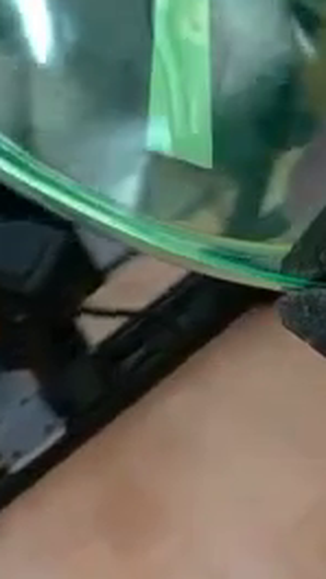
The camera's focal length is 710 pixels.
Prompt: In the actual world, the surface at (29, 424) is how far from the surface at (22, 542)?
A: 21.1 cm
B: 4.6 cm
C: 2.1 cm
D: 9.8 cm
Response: D

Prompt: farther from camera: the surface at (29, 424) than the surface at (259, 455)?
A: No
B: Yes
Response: B

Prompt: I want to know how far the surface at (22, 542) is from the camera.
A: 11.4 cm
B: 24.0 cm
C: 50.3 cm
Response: C

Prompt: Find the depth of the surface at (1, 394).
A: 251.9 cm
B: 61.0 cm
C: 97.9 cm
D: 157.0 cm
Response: B

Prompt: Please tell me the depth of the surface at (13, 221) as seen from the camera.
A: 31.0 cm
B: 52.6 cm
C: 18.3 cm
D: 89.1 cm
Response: B

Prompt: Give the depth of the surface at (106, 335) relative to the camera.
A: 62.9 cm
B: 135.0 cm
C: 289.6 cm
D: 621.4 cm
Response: A

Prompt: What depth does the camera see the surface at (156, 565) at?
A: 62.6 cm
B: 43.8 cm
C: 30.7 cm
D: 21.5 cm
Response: B

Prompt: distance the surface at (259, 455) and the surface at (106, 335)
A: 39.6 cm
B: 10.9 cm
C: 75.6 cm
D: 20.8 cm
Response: D

